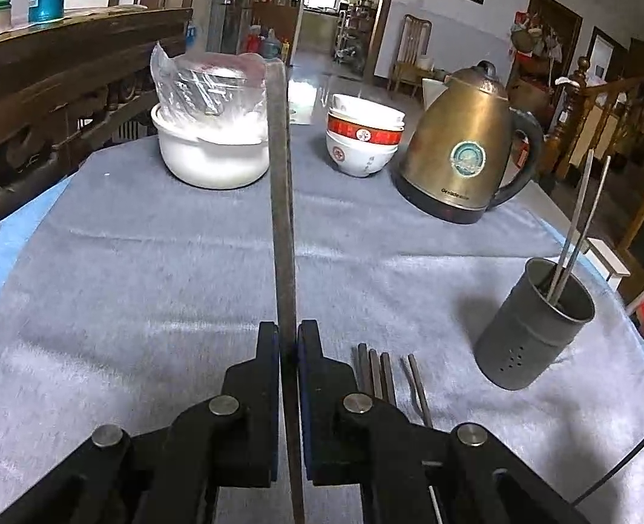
distance from camera to the brass-coloured electric kettle seen at (464, 148) (m)? Just the number.

0.468

Are the camera and the dark grey perforated utensil holder seen at (529, 329) more than 0.55 m apart? Write 1 for yes and 0 for no.

0

i need the depth for the round table seen at (161, 280)
In m, please. Just the number.

0.315

What's the distance to point (485, 253) from the camera position (m)? Just the number.

0.485

Along the viewing direction, how far away is point (226, 48) (m)? Just the number.

2.659

Checking: how far is point (308, 111) from my camera right now (m)? Just the number.

2.911

What depth would a depth sensor at the camera report for point (356, 40) (m)? Just the number.

4.203

